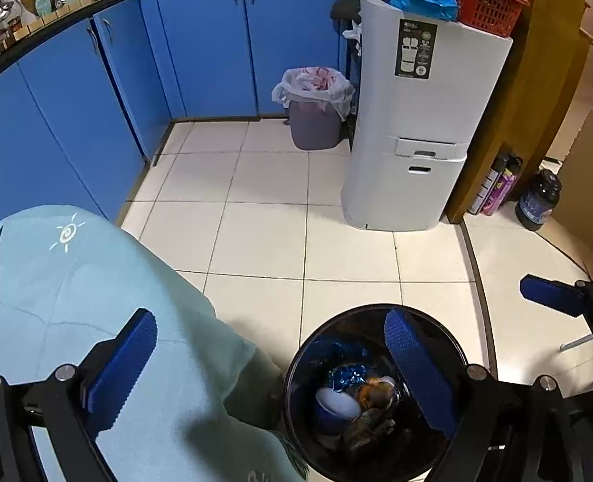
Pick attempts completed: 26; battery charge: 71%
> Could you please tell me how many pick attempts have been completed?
26 pick attempts have been completed.
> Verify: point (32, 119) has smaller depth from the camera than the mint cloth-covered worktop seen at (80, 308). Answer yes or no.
No.
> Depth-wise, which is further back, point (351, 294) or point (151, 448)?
Point (351, 294).
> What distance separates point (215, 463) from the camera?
13.1 centimetres.
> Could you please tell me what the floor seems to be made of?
The floor seems to be made of pale tiles.
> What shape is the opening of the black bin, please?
Round.
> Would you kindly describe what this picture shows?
A robot's grippers are in a kitchen with blue cabinets, a white appliance, a cloth-covered surface and a black bin with rubbish in it.
